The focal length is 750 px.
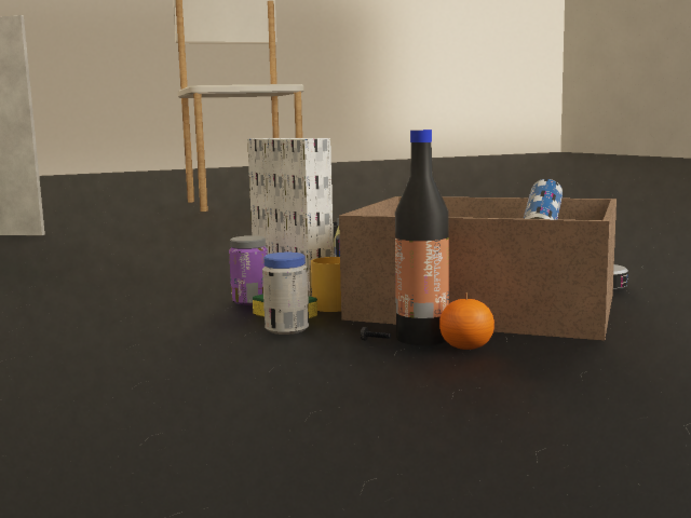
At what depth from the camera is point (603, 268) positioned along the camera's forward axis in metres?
1.061

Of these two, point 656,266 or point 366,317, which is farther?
point 656,266

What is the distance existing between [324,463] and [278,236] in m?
0.725

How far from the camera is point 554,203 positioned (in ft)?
4.074

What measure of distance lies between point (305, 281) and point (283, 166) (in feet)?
0.934

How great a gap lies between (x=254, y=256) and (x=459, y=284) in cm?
37.7

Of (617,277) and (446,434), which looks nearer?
(446,434)

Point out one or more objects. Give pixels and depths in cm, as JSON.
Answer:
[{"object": "jar", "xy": [285, 292], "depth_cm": 112.6}, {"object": "box", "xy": [292, 196], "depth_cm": 133.2}, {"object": "bottle", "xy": [421, 250], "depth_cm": 104.8}, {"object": "mug", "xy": [326, 283], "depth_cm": 126.5}]

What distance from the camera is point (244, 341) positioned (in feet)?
3.647

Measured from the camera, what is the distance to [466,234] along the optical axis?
1.121m

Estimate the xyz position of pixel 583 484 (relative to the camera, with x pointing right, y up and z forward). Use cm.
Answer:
(20.7, -19.5, 66.0)

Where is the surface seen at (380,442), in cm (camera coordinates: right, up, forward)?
(3.5, -18.3, 75.2)

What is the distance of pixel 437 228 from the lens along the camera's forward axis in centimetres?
104.7

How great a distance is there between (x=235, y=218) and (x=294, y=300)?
1.484m

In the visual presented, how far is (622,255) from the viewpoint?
1.721 meters

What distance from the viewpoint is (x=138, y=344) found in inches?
43.59

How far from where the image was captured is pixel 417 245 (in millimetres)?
1048
